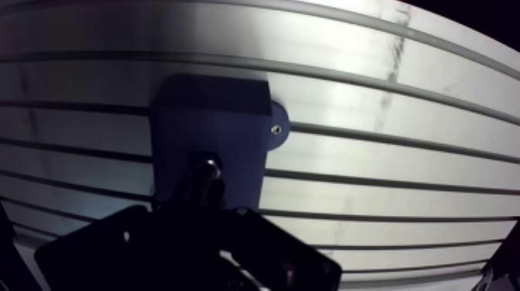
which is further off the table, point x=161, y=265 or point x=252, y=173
Point x=161, y=265
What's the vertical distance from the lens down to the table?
228 millimetres
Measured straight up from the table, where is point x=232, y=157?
70 millimetres
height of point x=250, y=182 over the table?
71 millimetres
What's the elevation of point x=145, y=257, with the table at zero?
168 millimetres
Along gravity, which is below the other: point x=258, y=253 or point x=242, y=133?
Point x=242, y=133
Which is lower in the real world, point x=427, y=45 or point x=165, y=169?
Point x=427, y=45
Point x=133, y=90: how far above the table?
0 millimetres
